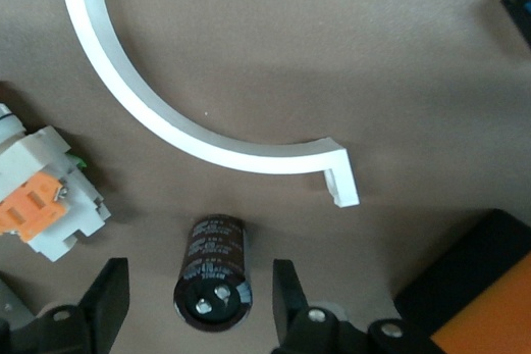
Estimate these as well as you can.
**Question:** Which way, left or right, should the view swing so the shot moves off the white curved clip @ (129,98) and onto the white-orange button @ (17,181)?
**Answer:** Left

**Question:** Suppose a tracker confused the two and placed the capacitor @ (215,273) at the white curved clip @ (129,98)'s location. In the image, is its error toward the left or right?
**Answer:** Left

